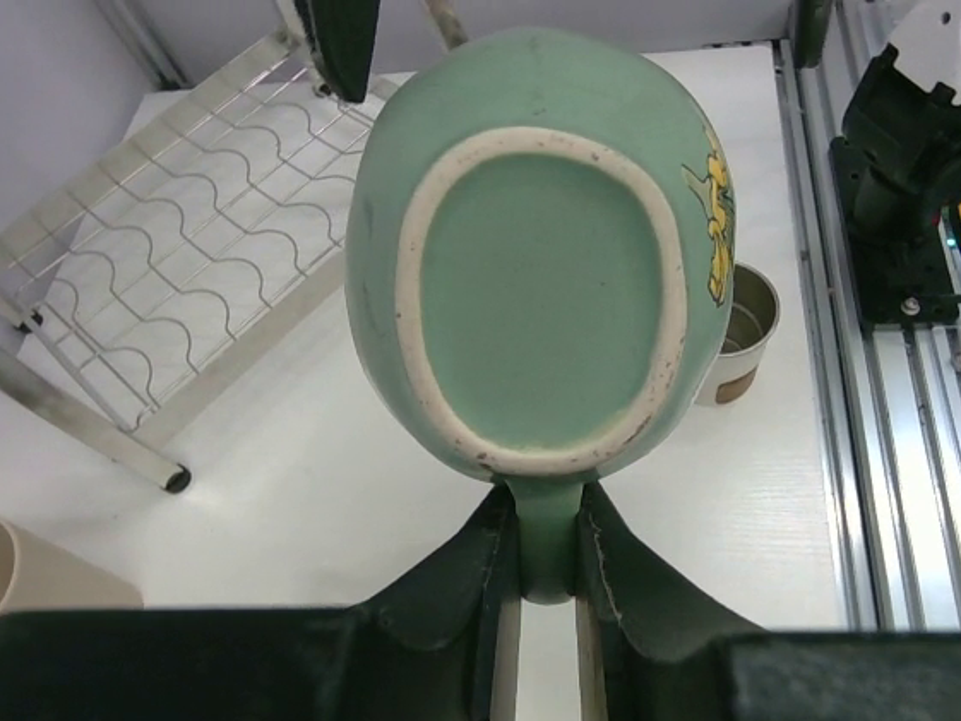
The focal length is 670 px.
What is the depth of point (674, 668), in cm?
4.1
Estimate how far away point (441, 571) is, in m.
0.093
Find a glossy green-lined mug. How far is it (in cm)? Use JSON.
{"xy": [543, 218], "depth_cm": 8.9}
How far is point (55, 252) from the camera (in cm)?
60.5
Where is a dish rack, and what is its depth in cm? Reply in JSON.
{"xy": [163, 269], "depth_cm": 57.4}
